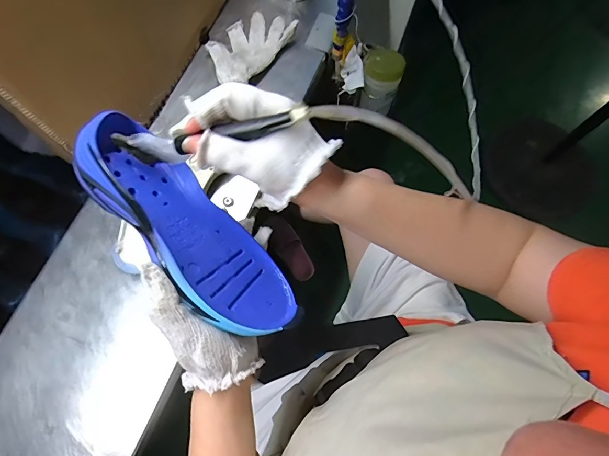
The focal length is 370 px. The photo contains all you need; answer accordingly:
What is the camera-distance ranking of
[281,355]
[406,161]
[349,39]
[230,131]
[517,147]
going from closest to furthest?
[230,131] → [349,39] → [281,355] → [406,161] → [517,147]

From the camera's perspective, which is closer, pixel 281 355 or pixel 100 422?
pixel 100 422

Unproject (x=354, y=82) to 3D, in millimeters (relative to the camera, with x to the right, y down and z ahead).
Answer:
(98, -283, 724)

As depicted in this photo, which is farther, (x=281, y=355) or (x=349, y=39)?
(x=281, y=355)

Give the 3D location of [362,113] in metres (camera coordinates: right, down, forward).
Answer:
(0.041, -0.080, 0.260)

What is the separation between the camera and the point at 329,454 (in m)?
0.237

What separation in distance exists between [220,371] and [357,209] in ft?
0.558

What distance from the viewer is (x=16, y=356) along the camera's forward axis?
501mm

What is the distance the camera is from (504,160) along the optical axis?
1.640 m

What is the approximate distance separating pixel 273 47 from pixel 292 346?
0.837m

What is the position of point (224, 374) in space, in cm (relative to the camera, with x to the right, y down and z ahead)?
(-6.5, 11.9, 30.1)

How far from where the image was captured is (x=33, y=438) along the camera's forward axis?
0.468 meters

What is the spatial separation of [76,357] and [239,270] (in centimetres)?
32.4

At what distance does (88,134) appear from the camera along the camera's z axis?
29.6cm

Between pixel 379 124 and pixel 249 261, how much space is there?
17.3cm

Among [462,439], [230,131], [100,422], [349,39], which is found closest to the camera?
[462,439]

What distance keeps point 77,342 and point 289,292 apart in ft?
1.135

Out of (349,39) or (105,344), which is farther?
(349,39)

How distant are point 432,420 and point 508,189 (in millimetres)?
1805

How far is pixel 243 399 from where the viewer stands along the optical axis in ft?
1.072

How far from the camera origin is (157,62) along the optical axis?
64.2 cm

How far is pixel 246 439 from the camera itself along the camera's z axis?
1.034 feet

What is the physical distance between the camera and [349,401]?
0.276 meters
